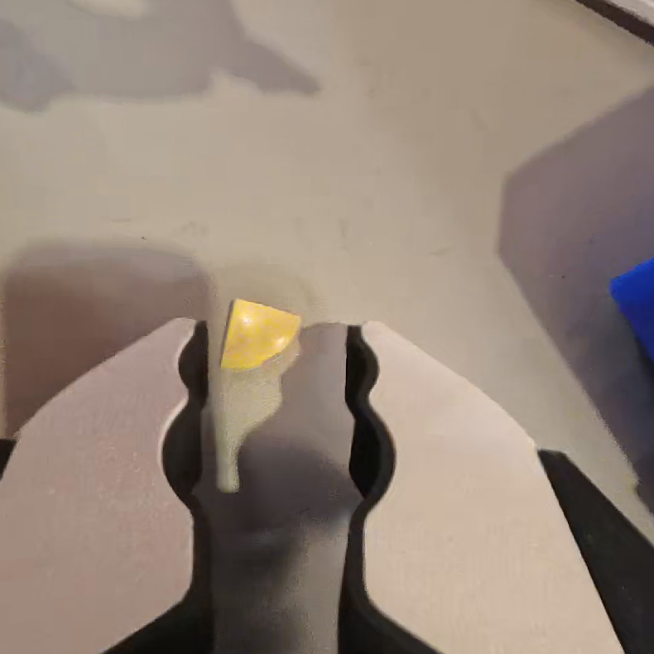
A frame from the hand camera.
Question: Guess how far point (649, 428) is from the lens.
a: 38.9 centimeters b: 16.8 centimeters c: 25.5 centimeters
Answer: b: 16.8 centimeters

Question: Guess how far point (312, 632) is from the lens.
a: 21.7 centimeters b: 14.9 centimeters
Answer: b: 14.9 centimeters

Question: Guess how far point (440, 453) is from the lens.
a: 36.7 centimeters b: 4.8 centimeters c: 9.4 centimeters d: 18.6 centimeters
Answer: c: 9.4 centimeters

